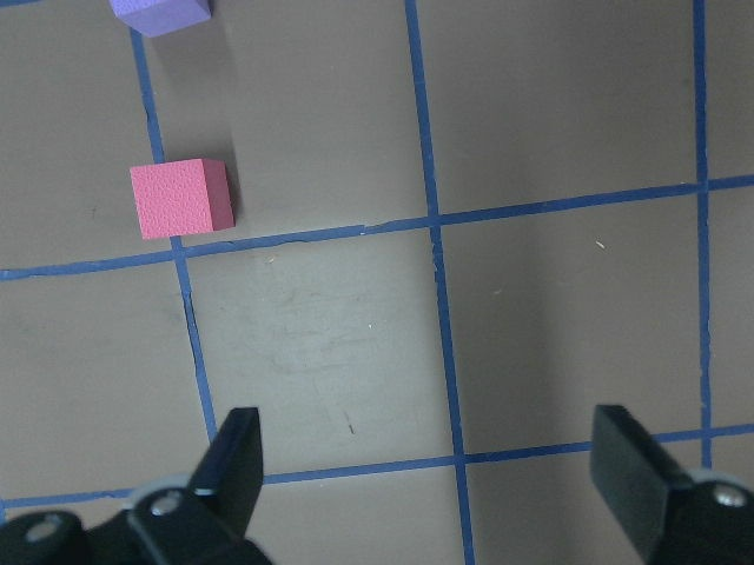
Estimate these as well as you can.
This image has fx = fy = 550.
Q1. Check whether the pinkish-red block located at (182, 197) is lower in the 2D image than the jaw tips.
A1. no

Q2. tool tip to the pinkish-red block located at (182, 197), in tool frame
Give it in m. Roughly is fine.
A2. left by 0.18 metres; up by 0.05 metres; forward by 0.30 metres

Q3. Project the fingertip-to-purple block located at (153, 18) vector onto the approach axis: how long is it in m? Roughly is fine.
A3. 0.32 metres

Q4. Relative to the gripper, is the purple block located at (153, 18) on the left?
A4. yes

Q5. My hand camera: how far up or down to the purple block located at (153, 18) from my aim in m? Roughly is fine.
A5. up by 0.19 metres

